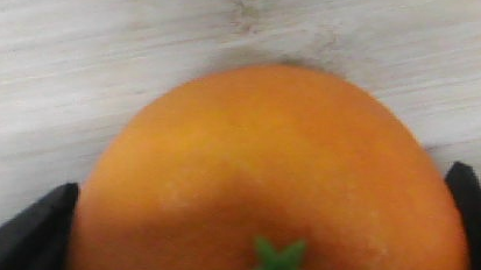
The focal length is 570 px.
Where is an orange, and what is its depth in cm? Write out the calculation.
Location: (278, 154)
Endpoints: (71, 239), (465, 239)
Span in the image = 465 − 71 = 394 px
Actual span ≈ 6.6 cm
Depth = focal length × actual span / span in the image = 570 × 6.6 / 394 = 9.5 cm
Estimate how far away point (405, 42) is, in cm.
14.4
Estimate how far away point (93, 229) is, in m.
0.091
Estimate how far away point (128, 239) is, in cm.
8.7
